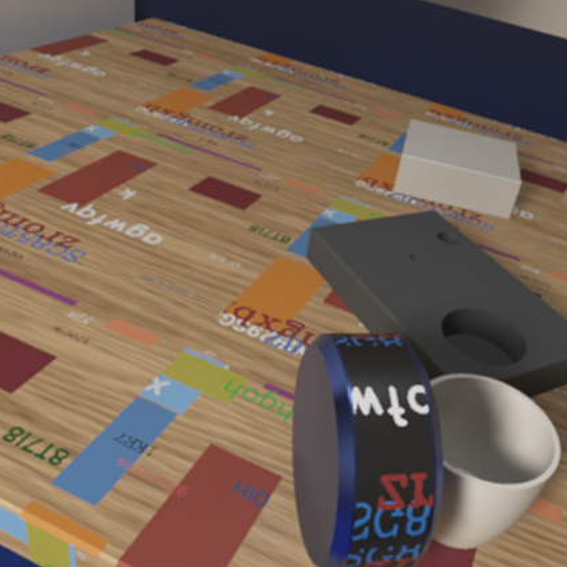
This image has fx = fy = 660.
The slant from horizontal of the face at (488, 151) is 0°.
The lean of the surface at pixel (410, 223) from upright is 90°.
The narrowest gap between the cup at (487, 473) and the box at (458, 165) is 25.6 cm.
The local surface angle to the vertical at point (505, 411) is 3°.
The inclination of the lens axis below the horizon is 35°.
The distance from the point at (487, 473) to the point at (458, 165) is 27.5 cm.
